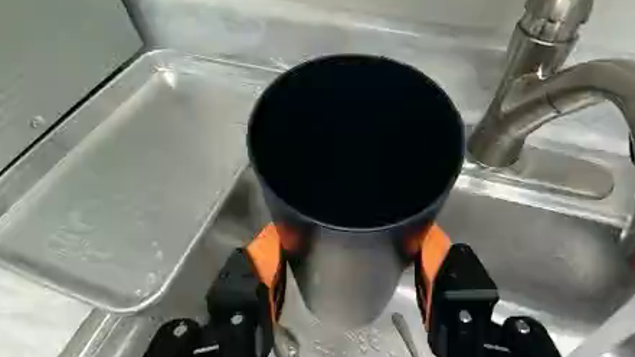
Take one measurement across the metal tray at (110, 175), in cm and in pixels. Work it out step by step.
True size ~ 32.5 cm
Endpoints: (42, 283), (187, 56)
Size in pixels = sqrt((187 - 42)**2 + (283 - 56)**2) = 269 px
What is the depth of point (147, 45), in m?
0.509
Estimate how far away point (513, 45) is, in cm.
29.0
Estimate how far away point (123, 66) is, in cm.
46.7
